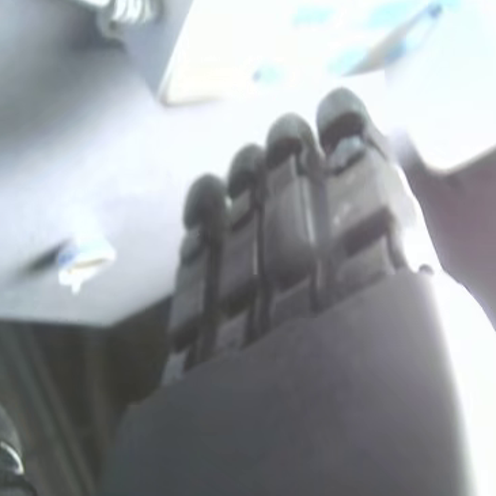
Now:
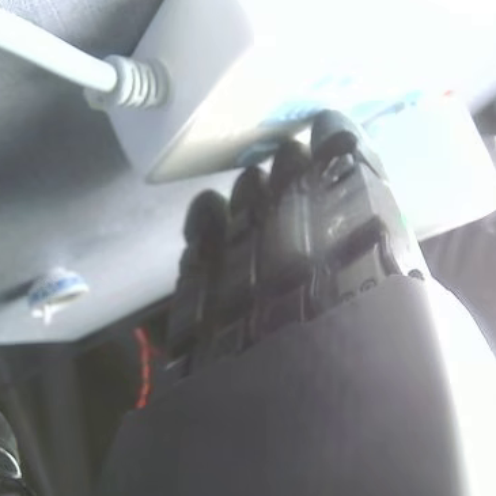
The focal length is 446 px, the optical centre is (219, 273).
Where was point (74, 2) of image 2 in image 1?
out of view
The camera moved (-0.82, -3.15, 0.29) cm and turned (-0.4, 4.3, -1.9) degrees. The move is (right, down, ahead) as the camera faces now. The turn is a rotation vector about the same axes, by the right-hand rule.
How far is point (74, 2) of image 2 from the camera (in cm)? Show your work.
Match in image 1: out of view, so can't triangulate
Estimated depth ≈ 11.7 cm
